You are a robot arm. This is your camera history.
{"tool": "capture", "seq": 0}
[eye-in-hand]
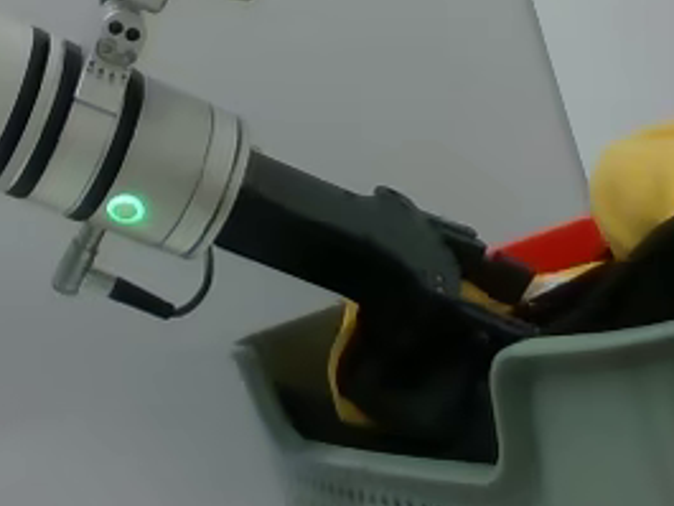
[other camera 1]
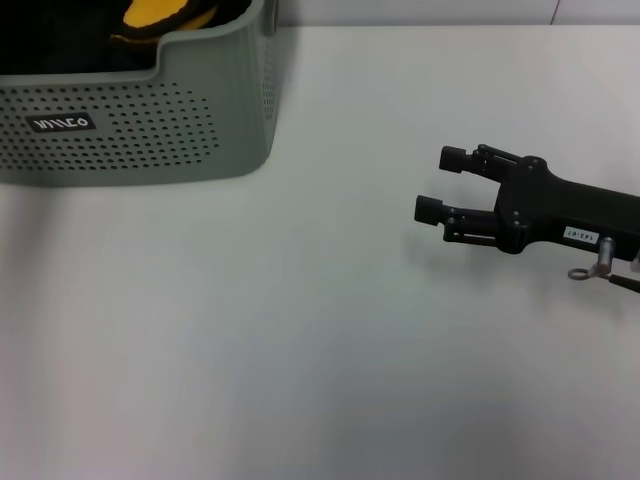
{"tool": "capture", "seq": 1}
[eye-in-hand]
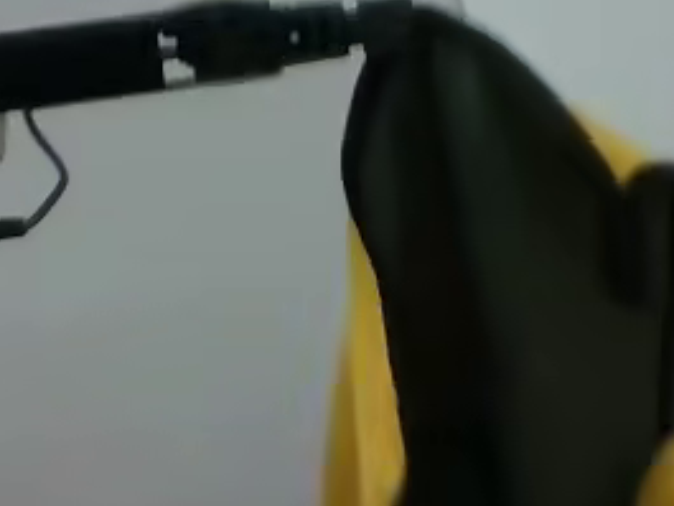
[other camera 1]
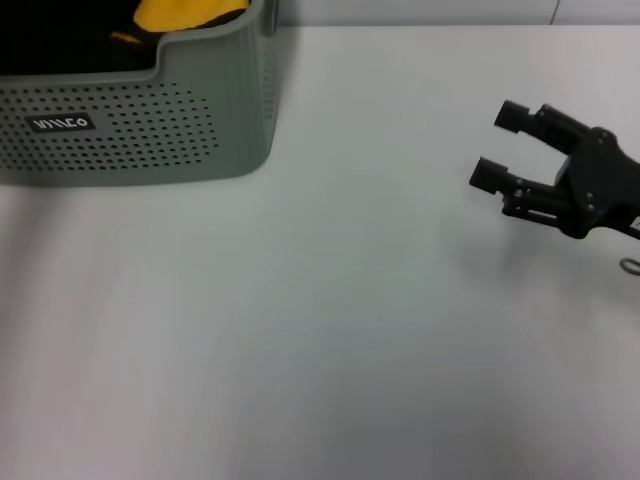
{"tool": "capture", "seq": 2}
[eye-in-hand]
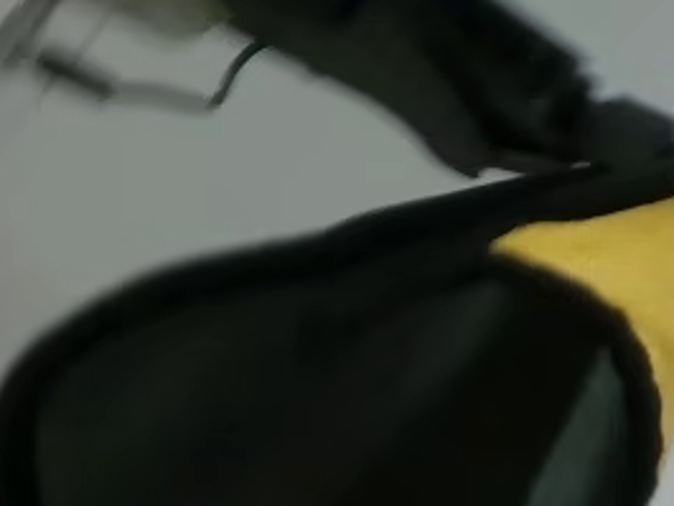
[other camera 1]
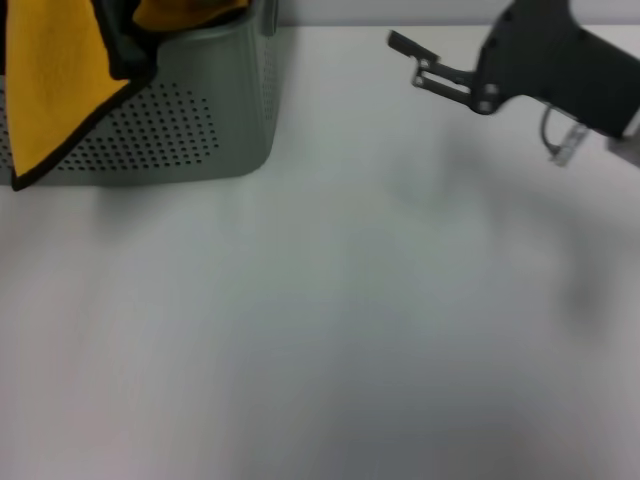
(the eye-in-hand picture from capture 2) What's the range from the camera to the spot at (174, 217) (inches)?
roughly 29.3 inches

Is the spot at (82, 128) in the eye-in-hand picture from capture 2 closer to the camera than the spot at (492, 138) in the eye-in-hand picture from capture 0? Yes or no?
yes

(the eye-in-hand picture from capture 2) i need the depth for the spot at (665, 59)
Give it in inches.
roughly 34.3 inches

